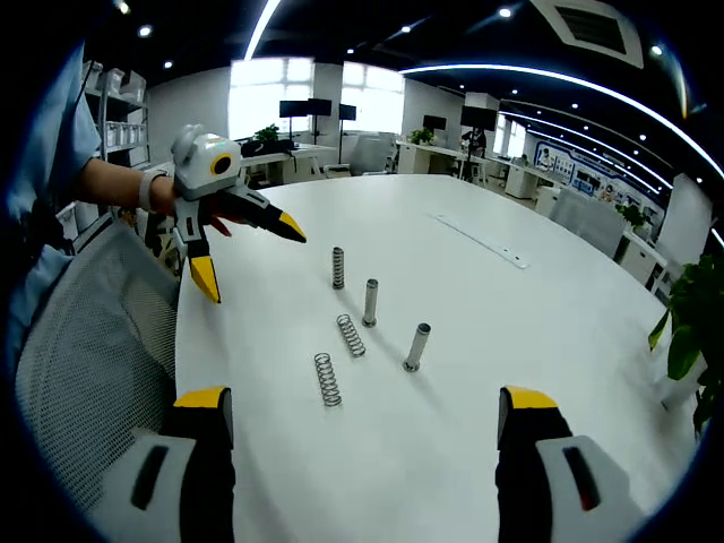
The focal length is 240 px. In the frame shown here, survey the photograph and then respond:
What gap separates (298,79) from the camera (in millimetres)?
3274

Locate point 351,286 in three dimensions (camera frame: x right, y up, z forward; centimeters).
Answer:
(-2.2, -1.0, 33.4)

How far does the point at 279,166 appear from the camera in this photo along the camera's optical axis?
2.56 m

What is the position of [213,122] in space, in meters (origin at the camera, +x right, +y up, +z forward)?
(-2.766, 2.825, 2.933)

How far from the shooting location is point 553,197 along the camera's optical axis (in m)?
1.78

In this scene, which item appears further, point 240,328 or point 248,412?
point 240,328

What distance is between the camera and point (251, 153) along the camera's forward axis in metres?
1.84

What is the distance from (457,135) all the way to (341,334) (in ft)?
22.66

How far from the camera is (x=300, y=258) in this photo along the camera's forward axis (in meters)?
0.39

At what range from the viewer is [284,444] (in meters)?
0.16

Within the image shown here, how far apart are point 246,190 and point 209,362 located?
220 millimetres

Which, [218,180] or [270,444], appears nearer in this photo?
[270,444]

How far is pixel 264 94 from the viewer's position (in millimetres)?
3150

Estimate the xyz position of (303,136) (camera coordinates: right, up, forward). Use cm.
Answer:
(-122.7, 278.5, 393.0)

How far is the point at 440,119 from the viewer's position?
4611 millimetres

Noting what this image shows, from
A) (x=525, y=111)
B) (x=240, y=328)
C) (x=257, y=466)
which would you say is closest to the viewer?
(x=257, y=466)

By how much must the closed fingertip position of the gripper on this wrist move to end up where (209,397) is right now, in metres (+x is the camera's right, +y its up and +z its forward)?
(-0.075, 0.009, -0.045)

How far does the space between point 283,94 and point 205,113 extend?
153.3 cm

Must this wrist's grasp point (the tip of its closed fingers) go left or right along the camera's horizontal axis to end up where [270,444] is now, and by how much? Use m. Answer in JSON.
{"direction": "left", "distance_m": 0.084}

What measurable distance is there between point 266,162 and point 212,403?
7.479ft

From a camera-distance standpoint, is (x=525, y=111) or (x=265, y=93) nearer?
(x=265, y=93)

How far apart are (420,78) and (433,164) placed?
2822 millimetres

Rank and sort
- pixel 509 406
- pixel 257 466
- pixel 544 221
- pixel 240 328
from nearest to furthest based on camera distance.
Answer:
pixel 509 406
pixel 257 466
pixel 240 328
pixel 544 221

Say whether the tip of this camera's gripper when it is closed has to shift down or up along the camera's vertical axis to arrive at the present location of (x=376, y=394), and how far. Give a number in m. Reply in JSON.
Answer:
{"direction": "down", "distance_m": 0.046}

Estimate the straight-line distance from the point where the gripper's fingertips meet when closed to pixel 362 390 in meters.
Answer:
0.09

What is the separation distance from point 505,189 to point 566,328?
537.3 centimetres

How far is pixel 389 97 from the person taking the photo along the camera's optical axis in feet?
13.87
